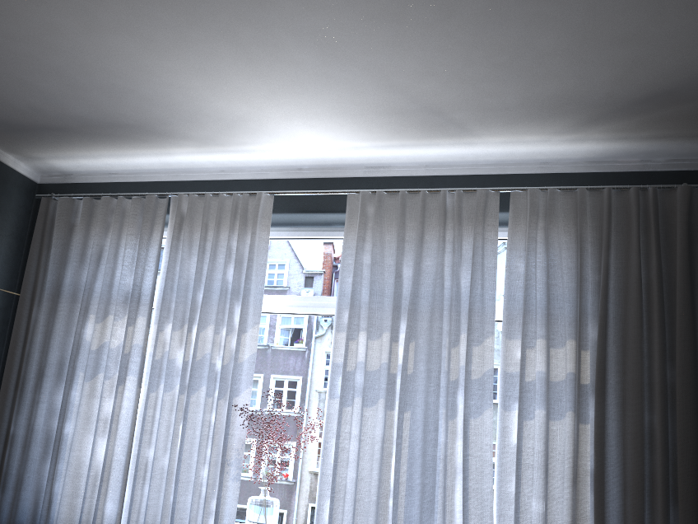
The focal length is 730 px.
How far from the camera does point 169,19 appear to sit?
3.05 meters

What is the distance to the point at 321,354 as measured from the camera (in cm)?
431

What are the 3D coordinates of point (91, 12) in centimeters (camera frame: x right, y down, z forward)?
(-107, -103, 305)

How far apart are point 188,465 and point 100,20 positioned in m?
2.27

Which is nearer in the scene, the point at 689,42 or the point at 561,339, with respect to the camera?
the point at 689,42

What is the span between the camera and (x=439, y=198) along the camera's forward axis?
157 inches

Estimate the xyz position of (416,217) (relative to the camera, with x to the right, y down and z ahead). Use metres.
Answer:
(0.37, -0.24, 3.99)

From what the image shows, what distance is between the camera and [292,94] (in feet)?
11.7

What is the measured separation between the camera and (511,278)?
377 centimetres

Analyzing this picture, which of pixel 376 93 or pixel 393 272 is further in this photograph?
pixel 393 272

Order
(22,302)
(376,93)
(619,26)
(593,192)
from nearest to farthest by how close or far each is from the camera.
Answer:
(619,26)
(376,93)
(593,192)
(22,302)

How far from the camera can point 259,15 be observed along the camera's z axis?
2969 mm

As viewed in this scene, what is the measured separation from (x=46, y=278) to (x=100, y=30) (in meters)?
1.94

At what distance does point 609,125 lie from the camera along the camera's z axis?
360 cm

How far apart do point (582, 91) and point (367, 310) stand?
1.51m

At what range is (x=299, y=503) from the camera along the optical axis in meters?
4.08

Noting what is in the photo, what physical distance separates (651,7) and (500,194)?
4.93ft

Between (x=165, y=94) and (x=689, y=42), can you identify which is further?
(x=165, y=94)

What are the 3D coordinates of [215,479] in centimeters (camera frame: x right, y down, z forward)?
(-71, 115, 382)

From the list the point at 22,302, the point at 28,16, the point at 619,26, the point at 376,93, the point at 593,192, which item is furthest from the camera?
the point at 22,302

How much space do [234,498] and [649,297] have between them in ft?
7.67

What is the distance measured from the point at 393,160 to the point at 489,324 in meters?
1.11

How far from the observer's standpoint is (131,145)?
4319 mm
